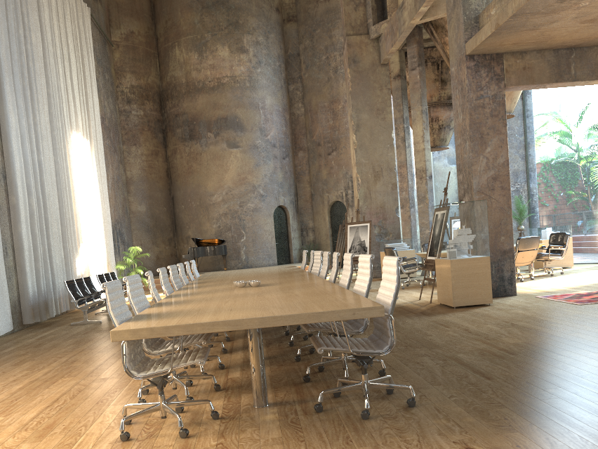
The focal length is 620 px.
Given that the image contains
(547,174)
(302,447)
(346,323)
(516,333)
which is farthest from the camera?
(547,174)

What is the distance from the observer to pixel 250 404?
4.49 m

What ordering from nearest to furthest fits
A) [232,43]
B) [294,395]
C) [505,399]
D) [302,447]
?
1. [302,447]
2. [505,399]
3. [294,395]
4. [232,43]

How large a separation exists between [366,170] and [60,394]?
1262 cm

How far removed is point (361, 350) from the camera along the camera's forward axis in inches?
156

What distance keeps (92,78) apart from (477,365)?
16362mm

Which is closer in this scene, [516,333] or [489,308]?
[516,333]

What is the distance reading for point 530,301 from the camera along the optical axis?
9.13 m

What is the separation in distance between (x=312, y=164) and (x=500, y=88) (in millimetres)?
15135

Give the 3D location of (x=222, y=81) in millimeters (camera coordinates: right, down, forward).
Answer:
(-2798, -5176, 23219)

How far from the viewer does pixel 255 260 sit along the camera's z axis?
23.2 meters

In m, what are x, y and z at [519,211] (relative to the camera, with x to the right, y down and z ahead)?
(5.63, -0.32, 16.02)

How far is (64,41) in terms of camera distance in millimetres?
16023

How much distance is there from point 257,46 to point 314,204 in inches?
250

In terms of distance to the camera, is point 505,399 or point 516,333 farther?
point 516,333

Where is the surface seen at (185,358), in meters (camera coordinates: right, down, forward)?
(-0.76, 0.89, 4.04)

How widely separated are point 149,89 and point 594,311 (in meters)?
19.9

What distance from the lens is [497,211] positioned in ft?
33.0

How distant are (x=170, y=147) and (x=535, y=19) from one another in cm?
1767

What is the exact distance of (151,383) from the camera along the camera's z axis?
3893 mm

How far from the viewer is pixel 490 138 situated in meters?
10.1

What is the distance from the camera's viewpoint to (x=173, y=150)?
950 inches

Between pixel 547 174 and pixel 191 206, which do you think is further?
pixel 547 174
